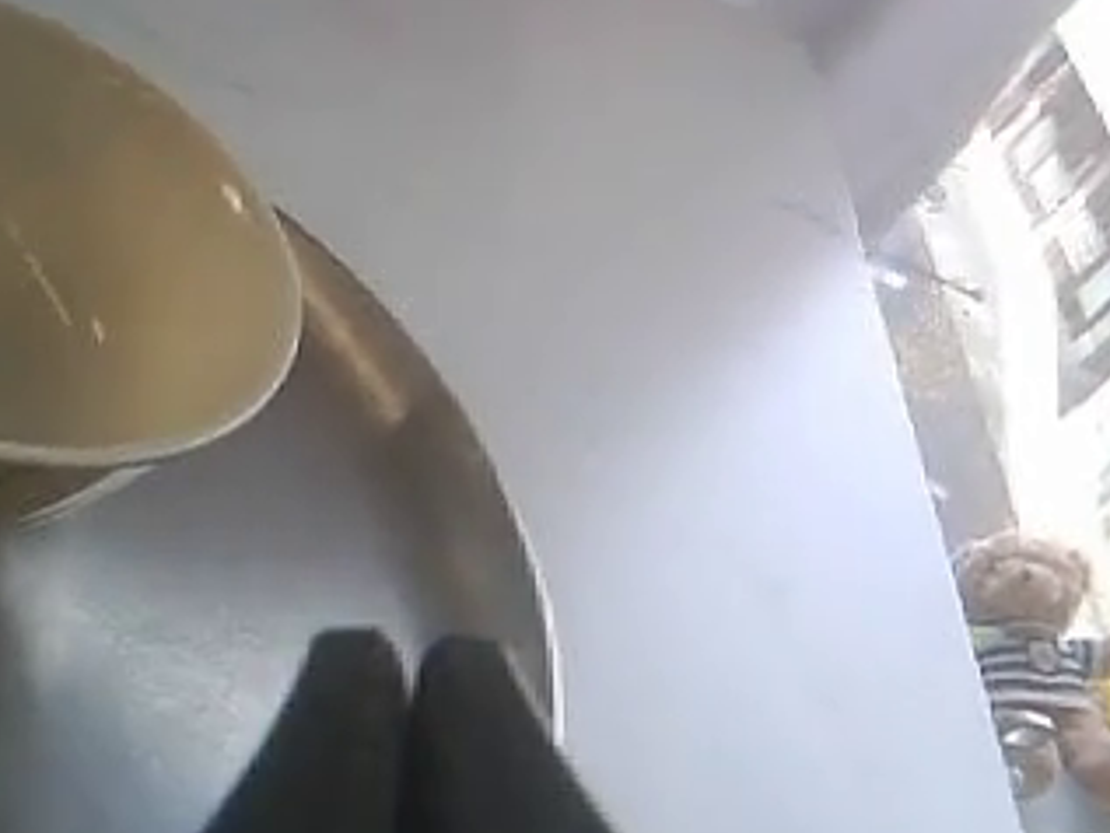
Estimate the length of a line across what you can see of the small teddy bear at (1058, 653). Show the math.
Physical size ≈ 27.9 cm
Opposite edges: (1026, 538), (1100, 804)
Apparent size = √((1100 − 1026)² + (804 − 538)²) = 276 px
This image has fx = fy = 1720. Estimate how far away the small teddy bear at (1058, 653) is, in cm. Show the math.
Depth = focal length × physical size ÷ apparent size = 1720 × 27.9 ÷ 276 = 173.9 cm
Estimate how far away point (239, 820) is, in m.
0.090
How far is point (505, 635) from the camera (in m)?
0.366
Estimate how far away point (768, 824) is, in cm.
39.1
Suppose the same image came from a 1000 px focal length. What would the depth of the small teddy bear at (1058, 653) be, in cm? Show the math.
Depth = focal length × physical size ÷ apparent size = 1000 × 27.9 ÷ 276 = 101.1 cm
